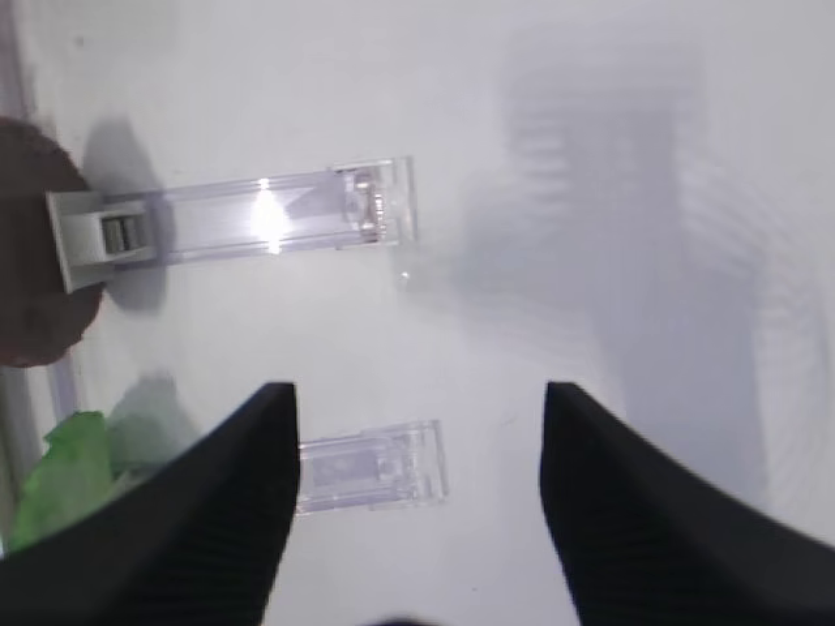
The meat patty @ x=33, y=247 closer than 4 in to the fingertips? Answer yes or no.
No.
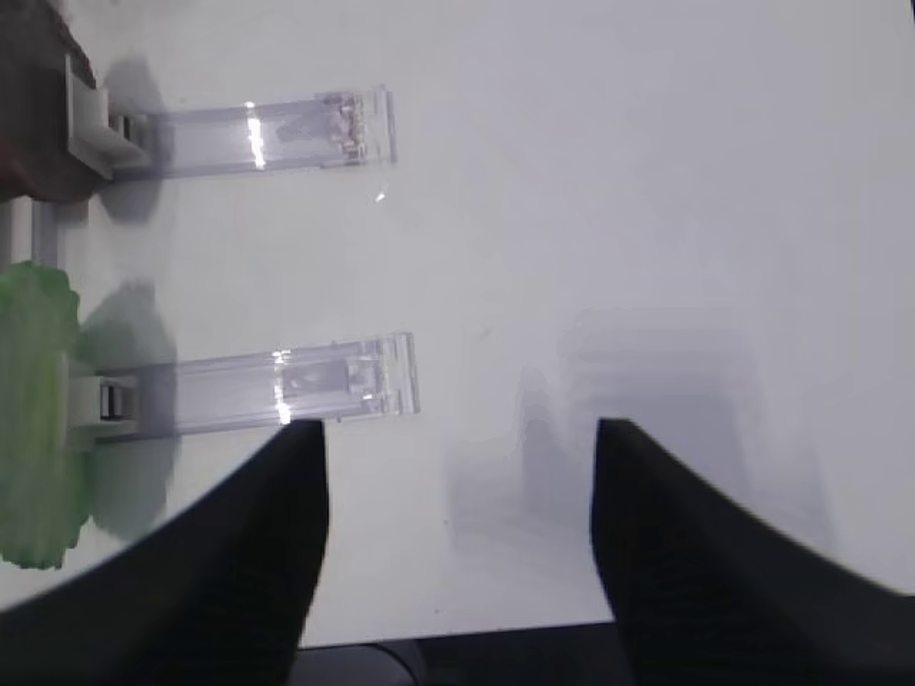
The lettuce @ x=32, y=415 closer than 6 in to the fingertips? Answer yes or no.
No.
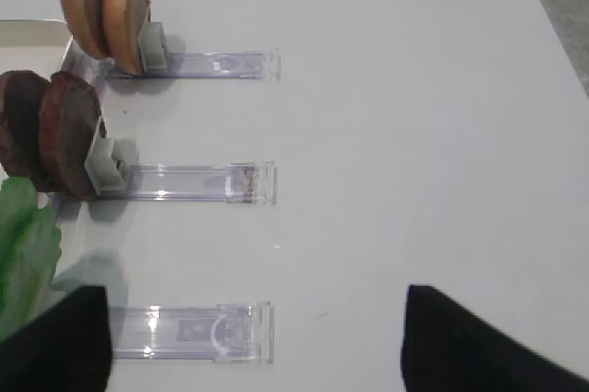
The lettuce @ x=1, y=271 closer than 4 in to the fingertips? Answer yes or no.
No.
